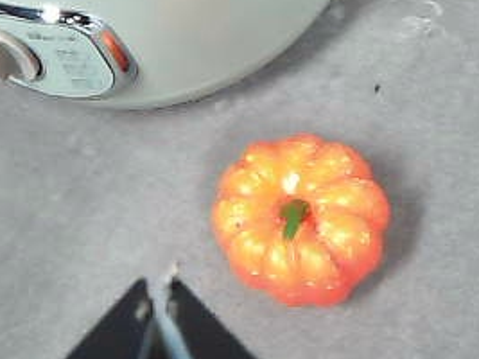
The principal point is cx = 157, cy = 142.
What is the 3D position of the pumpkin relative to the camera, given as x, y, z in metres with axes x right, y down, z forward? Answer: (0.064, 0.033, 0.362)
